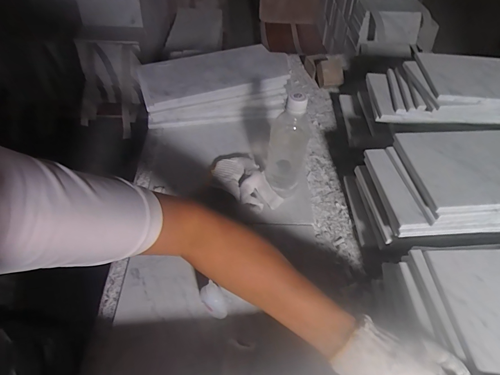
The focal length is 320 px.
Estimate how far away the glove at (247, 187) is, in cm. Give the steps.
Opposite edges: (222, 158), (261, 211)
Real span ≈ 12.3 cm
Span in pixels = √((261 - 222)² + (211 - 158)²) = 66 px
Distance from the camera = focal length × real span / span in pixels = 320 × 12.3 / 66 = 59.6 cm
